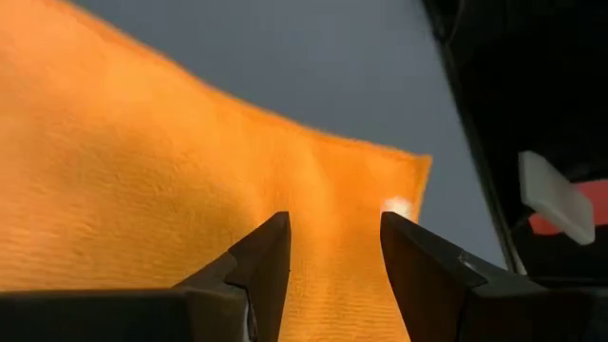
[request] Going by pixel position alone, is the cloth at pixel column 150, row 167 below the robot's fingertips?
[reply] No
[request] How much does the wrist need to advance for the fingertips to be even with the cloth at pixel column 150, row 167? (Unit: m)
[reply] 0.006 metres
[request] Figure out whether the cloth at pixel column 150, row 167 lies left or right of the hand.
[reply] Left
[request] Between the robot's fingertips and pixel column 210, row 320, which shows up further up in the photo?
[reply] The robot's fingertips
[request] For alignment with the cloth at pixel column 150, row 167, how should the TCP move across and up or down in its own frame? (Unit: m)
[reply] Left by 0.066 metres; up by 0.020 metres
